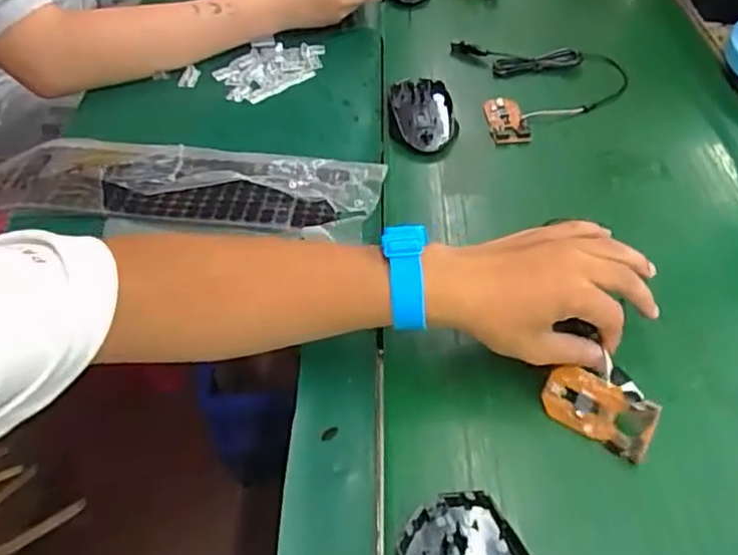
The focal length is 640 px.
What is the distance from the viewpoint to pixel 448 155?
0.598m

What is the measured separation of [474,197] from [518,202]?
0.133ft

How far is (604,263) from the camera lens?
405 mm

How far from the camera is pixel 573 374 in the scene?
423mm

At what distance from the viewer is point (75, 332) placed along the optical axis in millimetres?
360

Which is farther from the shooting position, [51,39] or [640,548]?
[51,39]

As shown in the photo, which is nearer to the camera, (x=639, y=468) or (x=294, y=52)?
(x=639, y=468)

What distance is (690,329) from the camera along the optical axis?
0.558m

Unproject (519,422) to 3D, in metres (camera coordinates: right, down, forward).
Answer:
(0.101, 0.093, 0.439)

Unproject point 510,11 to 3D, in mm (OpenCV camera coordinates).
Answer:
(193, -362, 815)

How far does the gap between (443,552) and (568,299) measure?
0.156 meters

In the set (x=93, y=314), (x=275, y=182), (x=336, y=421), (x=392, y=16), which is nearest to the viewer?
(x=93, y=314)

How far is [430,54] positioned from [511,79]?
104 mm

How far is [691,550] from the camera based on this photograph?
1.248 feet

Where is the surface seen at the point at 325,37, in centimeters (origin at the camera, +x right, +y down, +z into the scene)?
(-5.1, -28.2, 72.8)

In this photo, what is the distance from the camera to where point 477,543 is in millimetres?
383

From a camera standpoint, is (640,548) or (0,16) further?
(0,16)

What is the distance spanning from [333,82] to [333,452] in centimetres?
39.5

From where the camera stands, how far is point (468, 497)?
391 mm

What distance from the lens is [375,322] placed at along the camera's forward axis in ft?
1.341

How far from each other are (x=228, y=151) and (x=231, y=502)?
2.751ft

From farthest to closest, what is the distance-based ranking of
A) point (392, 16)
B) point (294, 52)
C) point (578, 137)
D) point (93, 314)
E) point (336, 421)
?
point (392, 16)
point (294, 52)
point (578, 137)
point (336, 421)
point (93, 314)

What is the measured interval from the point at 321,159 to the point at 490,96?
0.685 ft
